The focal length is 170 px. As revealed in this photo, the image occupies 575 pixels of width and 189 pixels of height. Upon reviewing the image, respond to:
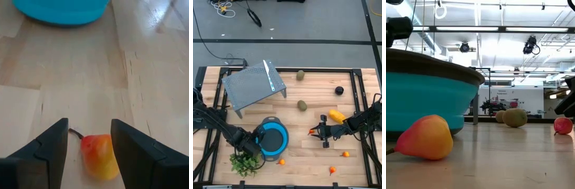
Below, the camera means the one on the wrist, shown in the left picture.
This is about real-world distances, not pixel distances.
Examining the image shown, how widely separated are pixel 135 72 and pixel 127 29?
10.2 cm

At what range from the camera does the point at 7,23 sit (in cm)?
21.9

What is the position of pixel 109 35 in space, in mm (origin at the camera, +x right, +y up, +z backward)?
(21, 87, -256)

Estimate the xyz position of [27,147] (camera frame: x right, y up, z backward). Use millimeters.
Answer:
(-26, -21, -64)

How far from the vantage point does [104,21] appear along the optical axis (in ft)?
0.92

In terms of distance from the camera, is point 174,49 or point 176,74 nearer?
point 176,74

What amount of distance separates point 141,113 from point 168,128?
0.093ft

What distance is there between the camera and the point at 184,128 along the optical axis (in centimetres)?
17.6

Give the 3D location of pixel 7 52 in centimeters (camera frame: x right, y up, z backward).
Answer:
(-10.0, 4.8, -18.5)

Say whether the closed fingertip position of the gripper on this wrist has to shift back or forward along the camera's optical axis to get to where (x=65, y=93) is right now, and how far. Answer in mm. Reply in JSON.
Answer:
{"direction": "forward", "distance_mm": 59}

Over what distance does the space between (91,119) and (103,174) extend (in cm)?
5.5

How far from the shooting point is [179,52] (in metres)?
0.27

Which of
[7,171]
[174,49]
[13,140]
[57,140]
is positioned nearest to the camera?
[7,171]

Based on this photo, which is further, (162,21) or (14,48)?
(162,21)

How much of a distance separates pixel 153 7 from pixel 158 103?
25.8 centimetres

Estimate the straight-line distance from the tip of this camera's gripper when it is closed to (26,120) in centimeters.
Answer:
6.5

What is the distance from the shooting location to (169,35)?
0.979 feet

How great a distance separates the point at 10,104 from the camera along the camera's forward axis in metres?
0.15

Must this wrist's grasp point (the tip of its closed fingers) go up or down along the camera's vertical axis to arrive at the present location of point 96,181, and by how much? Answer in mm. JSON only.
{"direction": "down", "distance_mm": 44}

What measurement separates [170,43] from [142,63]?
0.282 ft

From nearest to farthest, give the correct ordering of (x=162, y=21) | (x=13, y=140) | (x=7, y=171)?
(x=7, y=171) < (x=13, y=140) < (x=162, y=21)

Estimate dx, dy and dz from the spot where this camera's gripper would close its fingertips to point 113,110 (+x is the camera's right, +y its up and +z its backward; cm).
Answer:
(1.9, 0.4, -6.0)

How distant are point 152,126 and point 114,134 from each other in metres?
0.08

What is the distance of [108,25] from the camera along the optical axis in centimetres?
27.5

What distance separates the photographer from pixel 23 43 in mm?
201

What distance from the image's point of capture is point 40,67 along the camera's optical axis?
0.597 ft

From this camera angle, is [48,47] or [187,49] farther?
[187,49]
